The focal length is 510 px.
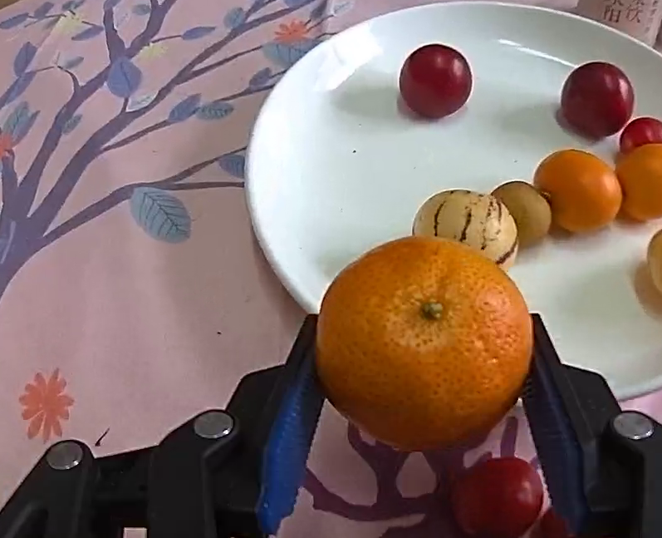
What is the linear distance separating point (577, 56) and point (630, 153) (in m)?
0.109

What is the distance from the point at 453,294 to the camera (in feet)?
0.307

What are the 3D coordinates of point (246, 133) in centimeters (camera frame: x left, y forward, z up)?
(5.0, 28.4, 7.6)

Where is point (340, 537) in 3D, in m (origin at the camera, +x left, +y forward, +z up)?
(0.000, 0.165, -0.096)

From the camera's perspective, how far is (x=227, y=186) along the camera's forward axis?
0.261 metres

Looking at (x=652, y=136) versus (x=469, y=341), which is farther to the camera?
(x=652, y=136)

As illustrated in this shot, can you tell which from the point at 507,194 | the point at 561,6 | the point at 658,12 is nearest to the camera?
the point at 507,194

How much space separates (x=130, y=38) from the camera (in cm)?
36.0

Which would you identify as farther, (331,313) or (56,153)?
(56,153)

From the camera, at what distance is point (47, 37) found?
375 millimetres

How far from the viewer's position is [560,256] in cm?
21.0

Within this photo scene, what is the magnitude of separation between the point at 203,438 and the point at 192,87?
284 mm

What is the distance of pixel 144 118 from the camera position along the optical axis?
29.9 cm

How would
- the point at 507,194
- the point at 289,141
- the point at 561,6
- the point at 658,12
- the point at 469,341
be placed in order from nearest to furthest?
1. the point at 469,341
2. the point at 507,194
3. the point at 289,141
4. the point at 658,12
5. the point at 561,6

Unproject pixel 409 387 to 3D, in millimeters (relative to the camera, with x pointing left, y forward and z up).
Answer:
(-14, 90, -21)

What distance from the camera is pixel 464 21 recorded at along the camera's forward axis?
28.6 cm

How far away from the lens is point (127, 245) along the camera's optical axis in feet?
0.797

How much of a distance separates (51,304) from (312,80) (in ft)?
0.591

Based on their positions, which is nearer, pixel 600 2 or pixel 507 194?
pixel 507 194

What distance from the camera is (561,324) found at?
19.2cm

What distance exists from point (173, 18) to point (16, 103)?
146mm

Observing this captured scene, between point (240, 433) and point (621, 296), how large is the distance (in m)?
0.180

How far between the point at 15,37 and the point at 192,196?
32.3cm
